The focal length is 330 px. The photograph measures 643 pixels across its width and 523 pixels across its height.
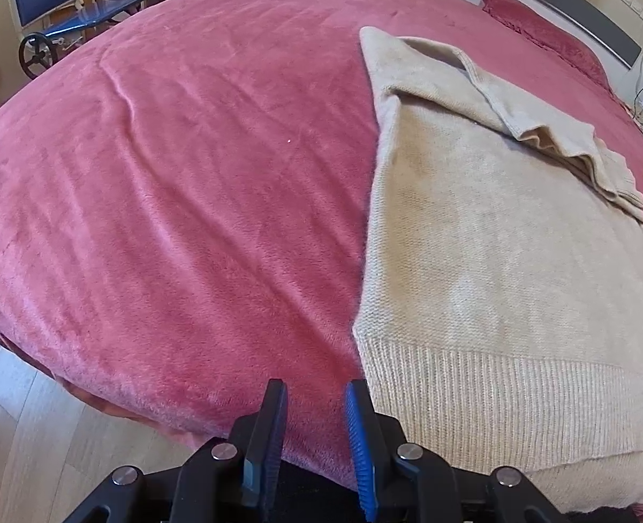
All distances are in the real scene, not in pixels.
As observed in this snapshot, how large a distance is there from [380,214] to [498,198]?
0.386 feet

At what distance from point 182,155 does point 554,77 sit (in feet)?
2.76

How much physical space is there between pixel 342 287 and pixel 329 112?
6.36 inches

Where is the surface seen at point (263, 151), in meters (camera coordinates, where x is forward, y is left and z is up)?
(0.226, 0.041, 0.079)

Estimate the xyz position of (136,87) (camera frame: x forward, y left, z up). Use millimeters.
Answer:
(265, 185, 183)

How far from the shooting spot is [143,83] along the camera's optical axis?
0.882ft

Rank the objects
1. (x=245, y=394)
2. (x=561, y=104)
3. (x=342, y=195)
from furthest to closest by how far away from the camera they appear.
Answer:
(x=561, y=104) > (x=342, y=195) > (x=245, y=394)

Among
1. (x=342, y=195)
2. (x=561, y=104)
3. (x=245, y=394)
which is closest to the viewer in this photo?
(x=245, y=394)

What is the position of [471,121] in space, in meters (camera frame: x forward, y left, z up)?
(0.277, -0.144, 0.139)

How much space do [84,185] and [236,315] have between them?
0.16 m

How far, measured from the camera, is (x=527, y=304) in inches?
7.45

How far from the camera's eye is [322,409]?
0.15 metres

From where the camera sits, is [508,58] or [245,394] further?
[508,58]

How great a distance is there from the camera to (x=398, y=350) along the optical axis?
0.16 m

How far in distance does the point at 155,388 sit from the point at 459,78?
1.297ft

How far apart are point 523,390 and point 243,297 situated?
172 mm

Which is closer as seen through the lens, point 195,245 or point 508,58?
point 195,245

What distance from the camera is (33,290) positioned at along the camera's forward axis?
0.15 metres

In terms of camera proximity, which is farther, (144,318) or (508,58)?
(508,58)

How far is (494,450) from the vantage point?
14.0cm

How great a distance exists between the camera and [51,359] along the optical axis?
13.8 cm

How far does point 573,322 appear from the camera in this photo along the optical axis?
0.19 meters

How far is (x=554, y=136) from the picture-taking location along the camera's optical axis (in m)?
0.27
